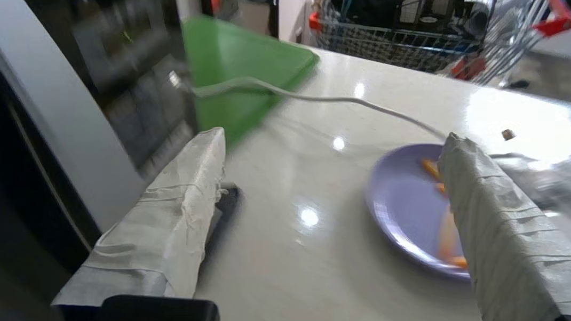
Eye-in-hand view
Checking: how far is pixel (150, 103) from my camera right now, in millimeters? Roughly 216 mm.
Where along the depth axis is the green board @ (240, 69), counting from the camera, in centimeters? Maybe 57.3 cm.
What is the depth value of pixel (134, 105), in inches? Looks like 8.0 in.
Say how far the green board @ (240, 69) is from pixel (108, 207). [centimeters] About 45.0 cm, straight-line.
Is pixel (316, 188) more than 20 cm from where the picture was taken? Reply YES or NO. YES.
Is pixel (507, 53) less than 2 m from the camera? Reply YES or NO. YES.
